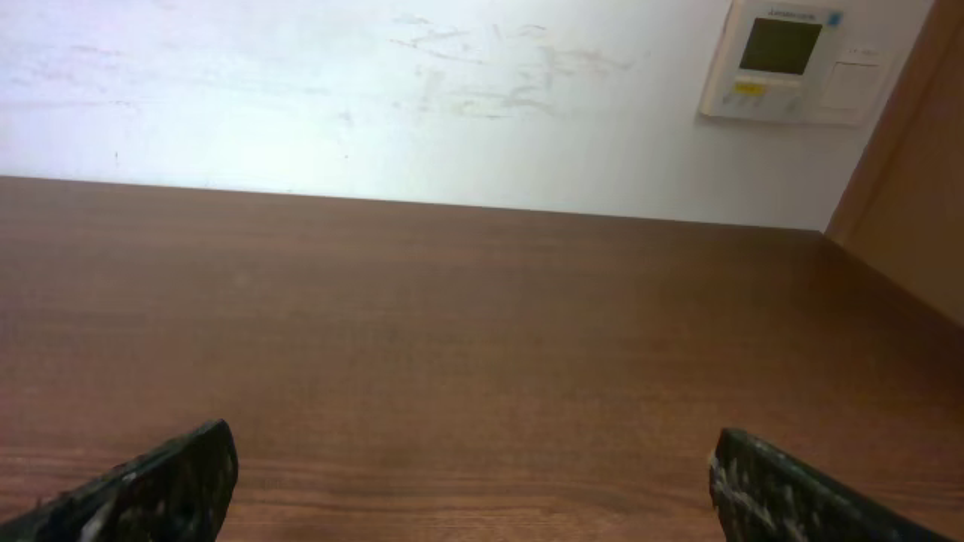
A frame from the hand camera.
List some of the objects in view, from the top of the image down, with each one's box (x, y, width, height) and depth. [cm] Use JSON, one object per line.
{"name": "white wall thermostat", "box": [700, 0, 184, 123], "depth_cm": 57.5}
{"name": "white light switch", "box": [821, 62, 63, 48], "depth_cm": 59.9}

